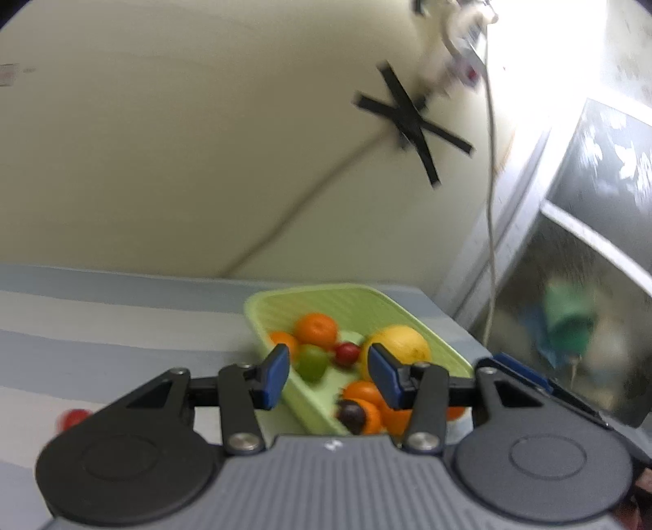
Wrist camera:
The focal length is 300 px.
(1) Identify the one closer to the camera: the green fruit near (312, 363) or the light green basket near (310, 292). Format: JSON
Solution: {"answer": "green fruit"}
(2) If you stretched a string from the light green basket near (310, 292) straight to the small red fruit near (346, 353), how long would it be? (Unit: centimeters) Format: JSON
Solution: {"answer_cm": 7.0}
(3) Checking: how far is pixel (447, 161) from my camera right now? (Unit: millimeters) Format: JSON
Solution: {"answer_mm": 434}
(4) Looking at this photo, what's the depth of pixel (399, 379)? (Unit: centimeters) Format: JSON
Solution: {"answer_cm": 10.7}
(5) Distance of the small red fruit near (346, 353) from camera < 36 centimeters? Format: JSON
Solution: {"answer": true}
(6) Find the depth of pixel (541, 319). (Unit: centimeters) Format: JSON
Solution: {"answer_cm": 48.2}
